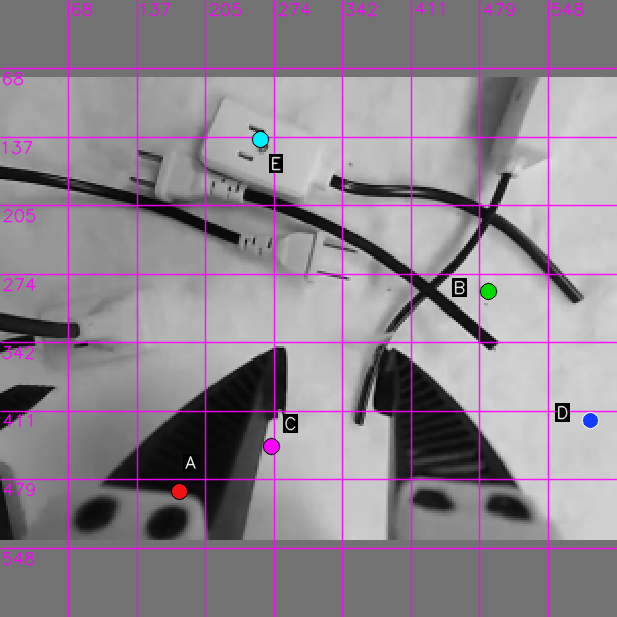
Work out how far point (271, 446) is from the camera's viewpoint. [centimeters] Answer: 21
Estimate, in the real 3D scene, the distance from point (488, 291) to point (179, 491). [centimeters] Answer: 17
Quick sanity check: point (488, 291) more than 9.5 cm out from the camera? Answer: Yep
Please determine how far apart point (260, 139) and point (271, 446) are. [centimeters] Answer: 14
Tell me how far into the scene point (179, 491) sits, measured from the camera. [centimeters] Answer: 8
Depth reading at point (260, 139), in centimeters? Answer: 18
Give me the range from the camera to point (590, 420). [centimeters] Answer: 20
